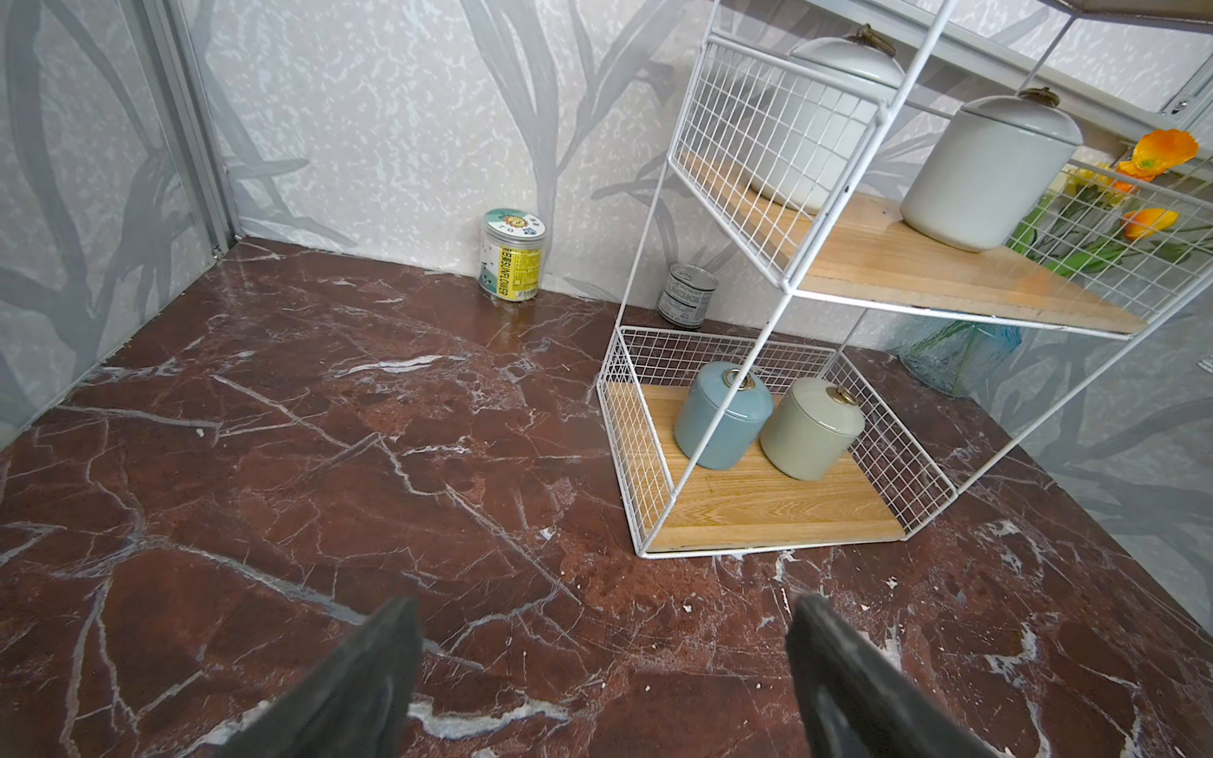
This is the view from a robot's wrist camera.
Looking at the small can, how wide is it, in millimetres? Number only. 68
Compute the depth of the small can in camera coordinates. (Unit: millimetres) Number only. 612
